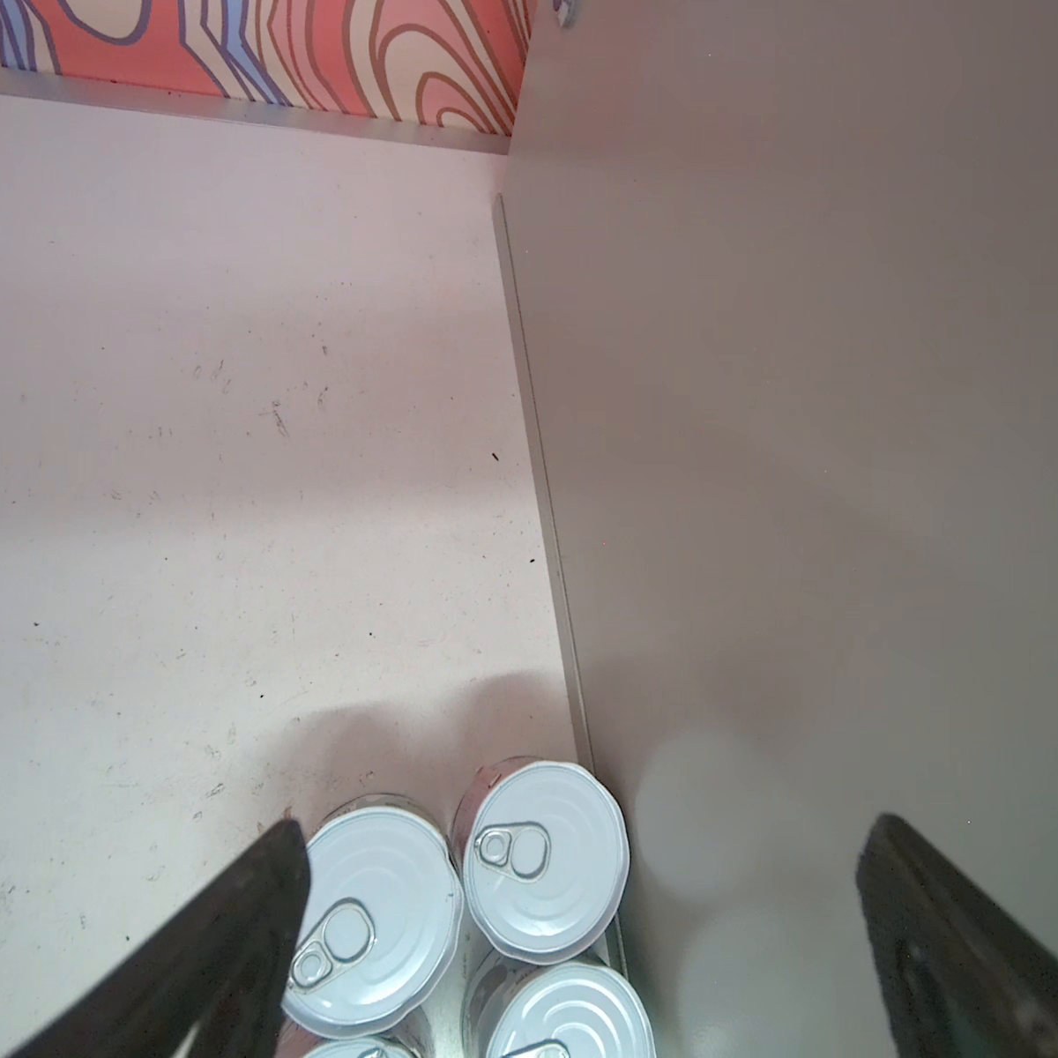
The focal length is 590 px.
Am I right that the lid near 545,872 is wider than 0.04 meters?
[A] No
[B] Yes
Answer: [B]
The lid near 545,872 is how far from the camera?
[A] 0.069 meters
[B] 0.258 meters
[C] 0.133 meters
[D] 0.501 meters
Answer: [B]
